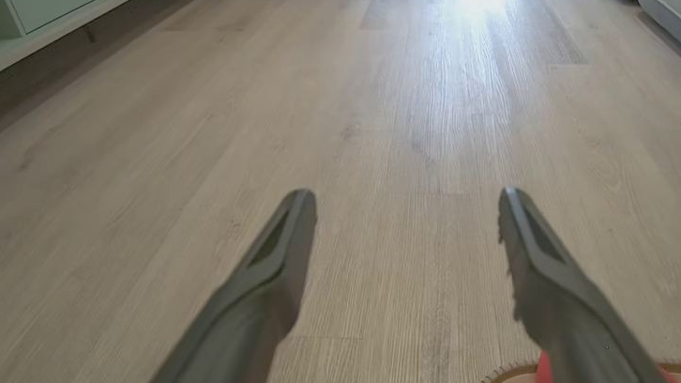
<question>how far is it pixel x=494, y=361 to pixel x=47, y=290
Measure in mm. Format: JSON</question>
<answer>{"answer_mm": 705}</answer>
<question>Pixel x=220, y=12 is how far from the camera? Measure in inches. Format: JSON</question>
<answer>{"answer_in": 76.7}</answer>
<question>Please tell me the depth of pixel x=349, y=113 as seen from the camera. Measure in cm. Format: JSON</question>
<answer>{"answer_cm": 115.4}</answer>
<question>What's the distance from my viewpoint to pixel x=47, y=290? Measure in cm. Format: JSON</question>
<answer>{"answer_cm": 82.3}</answer>
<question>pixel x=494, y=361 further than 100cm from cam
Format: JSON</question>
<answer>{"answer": false}</answer>
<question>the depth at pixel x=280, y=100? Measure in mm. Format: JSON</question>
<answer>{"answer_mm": 1246}</answer>
